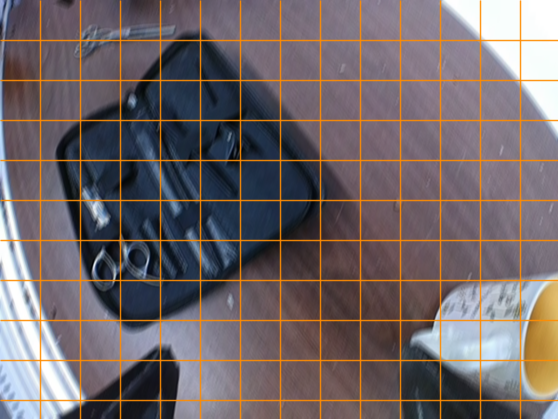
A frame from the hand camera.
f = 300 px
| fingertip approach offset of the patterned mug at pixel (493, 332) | 4 cm. |
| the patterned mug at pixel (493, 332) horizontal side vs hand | Right. |
